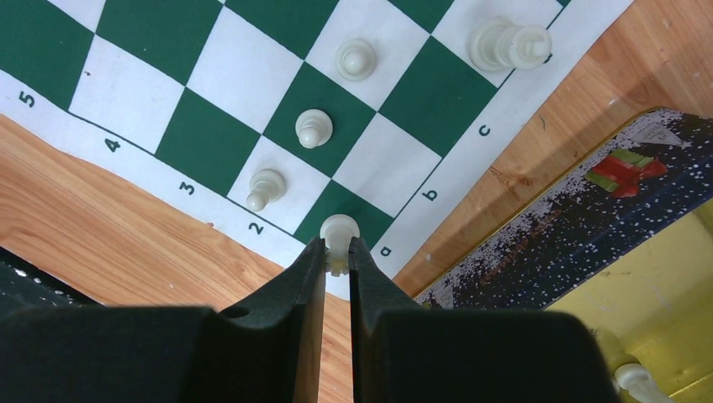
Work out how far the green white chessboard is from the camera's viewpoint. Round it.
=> around 16 centimetres
